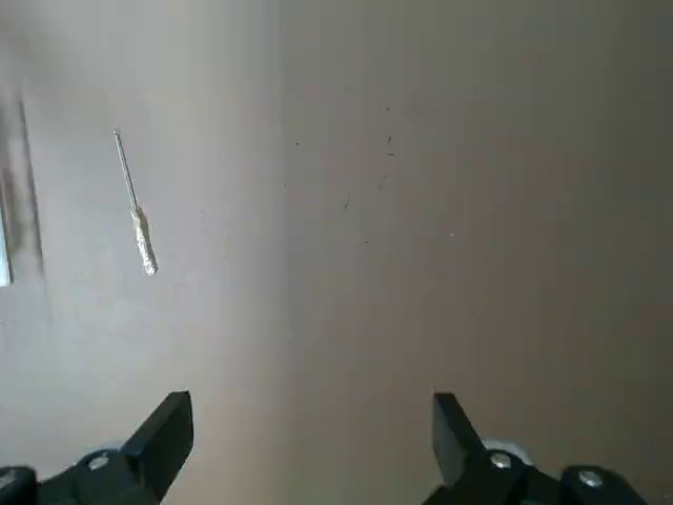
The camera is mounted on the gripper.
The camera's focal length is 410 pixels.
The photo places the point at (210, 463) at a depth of 62 centimetres.
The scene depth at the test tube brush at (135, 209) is 55 centimetres.
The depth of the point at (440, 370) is 57 centimetres.
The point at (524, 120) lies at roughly 51 centimetres from the camera.
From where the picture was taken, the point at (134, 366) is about 59 centimetres away.
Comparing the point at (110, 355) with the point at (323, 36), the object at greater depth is the point at (110, 355).
